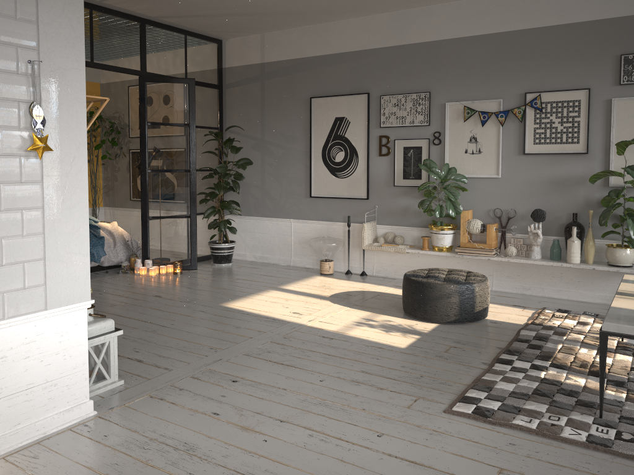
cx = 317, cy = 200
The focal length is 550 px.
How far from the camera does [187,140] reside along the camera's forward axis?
655 centimetres

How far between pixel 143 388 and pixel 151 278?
10.6 feet

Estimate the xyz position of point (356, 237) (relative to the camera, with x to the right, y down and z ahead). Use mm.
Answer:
(468, 442, 6523)

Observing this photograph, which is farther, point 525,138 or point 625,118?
point 525,138

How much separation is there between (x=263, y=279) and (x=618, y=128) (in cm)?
387

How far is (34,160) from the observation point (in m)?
2.49

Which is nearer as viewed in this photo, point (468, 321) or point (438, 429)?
point (438, 429)

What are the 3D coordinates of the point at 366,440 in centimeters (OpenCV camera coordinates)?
(23, 112, 254)

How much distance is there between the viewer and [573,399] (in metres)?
2.94

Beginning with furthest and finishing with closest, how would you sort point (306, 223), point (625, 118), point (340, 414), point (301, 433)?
point (306, 223) → point (625, 118) → point (340, 414) → point (301, 433)

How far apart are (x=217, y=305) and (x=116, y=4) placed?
3.41 metres

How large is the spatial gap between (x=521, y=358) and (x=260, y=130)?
4639 mm

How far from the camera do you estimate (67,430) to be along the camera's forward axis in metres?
2.63

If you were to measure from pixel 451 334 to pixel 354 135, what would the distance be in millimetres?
2963

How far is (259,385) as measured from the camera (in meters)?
3.19

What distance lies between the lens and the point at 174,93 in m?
6.49

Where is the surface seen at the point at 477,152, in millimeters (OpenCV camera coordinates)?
(1657, -494, 5672)

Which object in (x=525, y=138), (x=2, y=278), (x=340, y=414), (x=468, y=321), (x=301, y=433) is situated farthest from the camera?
(x=525, y=138)

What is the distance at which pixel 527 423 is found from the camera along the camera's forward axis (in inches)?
104

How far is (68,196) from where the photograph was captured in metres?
2.63

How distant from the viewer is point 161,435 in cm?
259

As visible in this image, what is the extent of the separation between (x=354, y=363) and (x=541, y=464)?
1.39 meters
